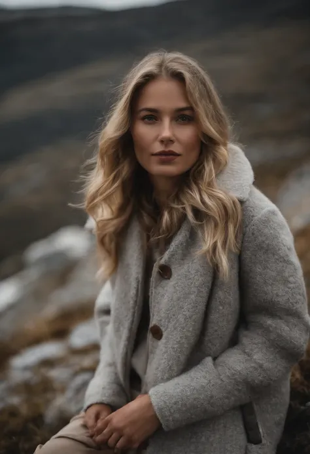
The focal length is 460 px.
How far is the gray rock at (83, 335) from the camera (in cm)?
328.7
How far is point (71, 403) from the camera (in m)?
2.666
